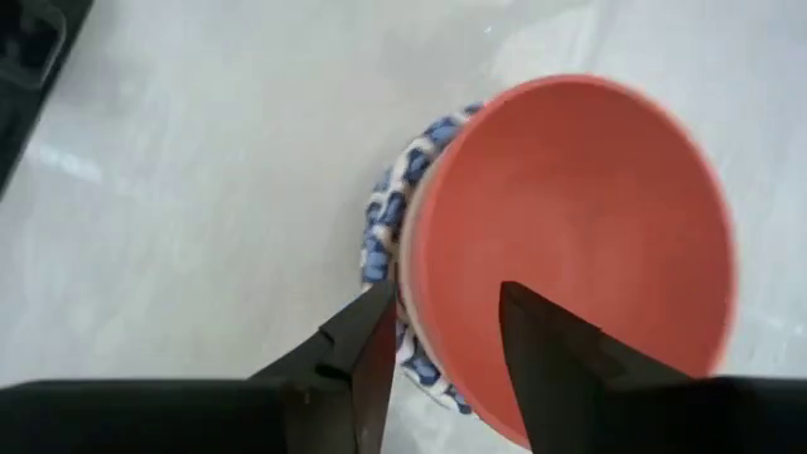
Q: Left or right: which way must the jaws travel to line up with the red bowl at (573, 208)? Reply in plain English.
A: Looks like right.
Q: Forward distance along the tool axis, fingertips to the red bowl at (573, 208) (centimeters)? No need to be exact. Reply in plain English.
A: 14 cm ahead.
